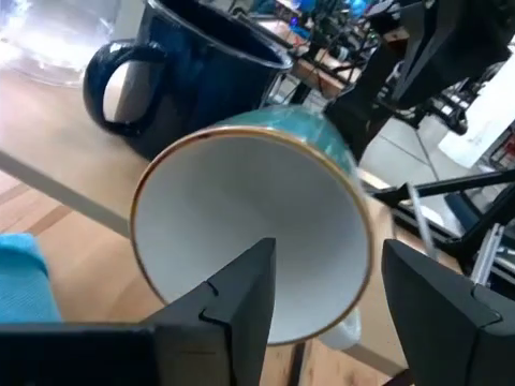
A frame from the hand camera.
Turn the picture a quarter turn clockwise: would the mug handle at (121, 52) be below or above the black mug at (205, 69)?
Above
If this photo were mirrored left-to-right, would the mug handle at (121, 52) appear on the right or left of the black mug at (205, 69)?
Right
